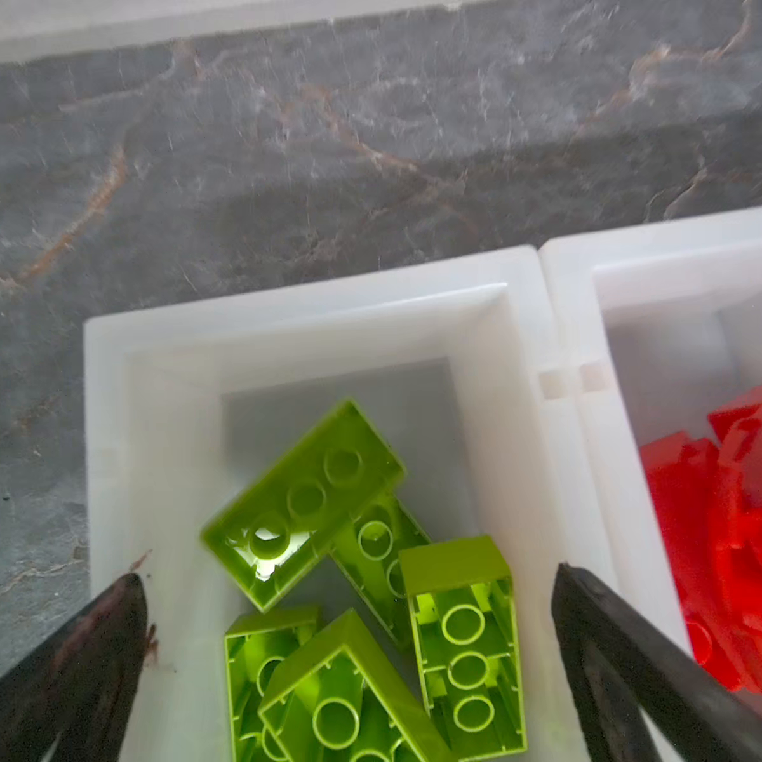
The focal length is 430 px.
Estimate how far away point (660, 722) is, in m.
0.07
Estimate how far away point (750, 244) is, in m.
0.11
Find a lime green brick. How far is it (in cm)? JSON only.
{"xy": [269, 538], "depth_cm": 13.3}
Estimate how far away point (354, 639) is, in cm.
12.5
